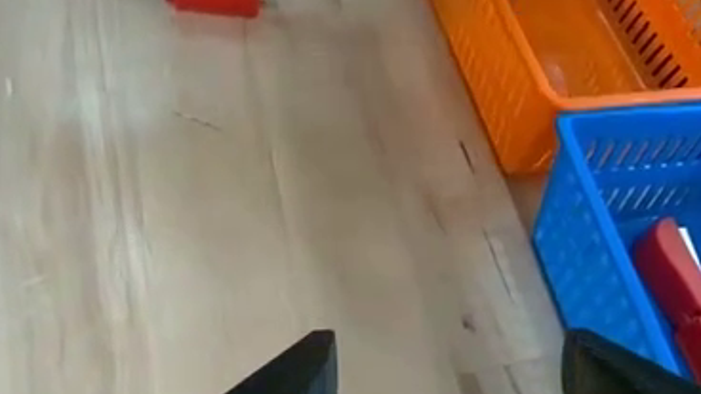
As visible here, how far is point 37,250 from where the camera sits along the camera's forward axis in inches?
7.95

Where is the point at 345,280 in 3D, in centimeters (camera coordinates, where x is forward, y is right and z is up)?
(21.1, -0.1, -2.9)

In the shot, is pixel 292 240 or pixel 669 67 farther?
pixel 669 67

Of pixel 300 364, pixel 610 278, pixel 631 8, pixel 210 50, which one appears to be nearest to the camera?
pixel 300 364

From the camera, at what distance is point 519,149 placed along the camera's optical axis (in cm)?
22.9

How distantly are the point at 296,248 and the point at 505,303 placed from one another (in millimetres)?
76

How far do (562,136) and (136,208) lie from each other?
0.14 m

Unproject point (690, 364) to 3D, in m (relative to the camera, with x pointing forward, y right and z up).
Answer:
(0.203, 0.120, -0.059)

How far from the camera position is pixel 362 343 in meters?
0.20

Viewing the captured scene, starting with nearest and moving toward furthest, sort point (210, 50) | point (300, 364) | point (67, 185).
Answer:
point (300, 364) < point (67, 185) < point (210, 50)

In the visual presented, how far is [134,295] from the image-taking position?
0.20m

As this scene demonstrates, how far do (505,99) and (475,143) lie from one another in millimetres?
31

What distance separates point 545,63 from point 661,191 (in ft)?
0.27

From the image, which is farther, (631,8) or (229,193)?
(631,8)

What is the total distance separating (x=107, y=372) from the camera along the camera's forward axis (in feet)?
0.60

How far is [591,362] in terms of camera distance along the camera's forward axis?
87 mm

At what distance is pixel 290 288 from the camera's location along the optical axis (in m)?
0.21

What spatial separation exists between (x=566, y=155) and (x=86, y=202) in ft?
0.52

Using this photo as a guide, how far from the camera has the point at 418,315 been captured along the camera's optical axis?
0.678 ft

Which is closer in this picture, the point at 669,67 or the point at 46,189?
the point at 46,189

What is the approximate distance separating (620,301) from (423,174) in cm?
9.5

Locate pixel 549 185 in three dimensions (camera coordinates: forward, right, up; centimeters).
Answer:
(20.7, 6.8, 0.4)

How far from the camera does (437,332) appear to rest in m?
0.20
